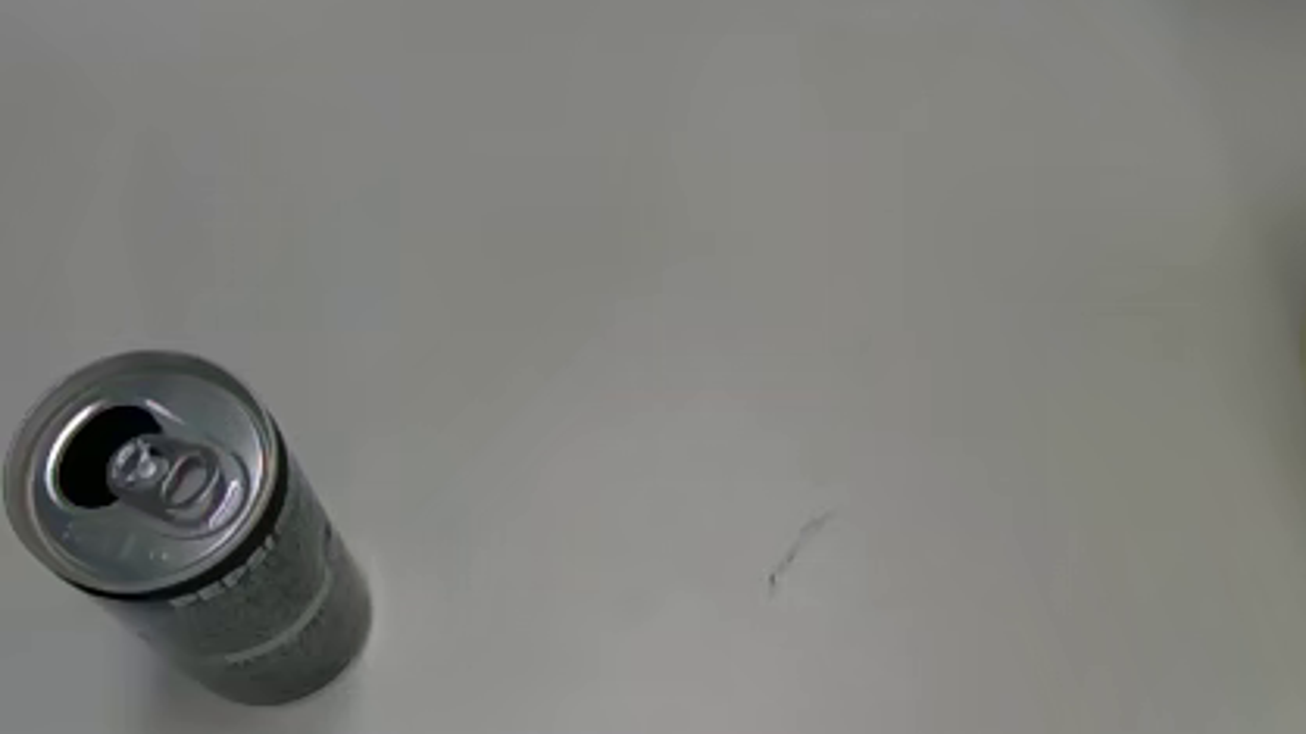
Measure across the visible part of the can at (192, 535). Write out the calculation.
True size ≈ 5.0 cm
Endpoints: (126, 623), (276, 424)
Size in pixels = √((276 - 126)² + (623 - 424)²) = 249 px
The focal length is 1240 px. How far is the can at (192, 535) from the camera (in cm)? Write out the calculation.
Depth = focal length × true size / size in pixels = 1240 × 5.0 / 249 = 24.9 cm
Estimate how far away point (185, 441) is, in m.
0.24
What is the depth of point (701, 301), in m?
0.39
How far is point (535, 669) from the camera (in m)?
0.34
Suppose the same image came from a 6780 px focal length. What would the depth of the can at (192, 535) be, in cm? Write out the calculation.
Depth = focal length × true size / size in pixels = 6780 × 5.0 / 249 = 136.1 cm
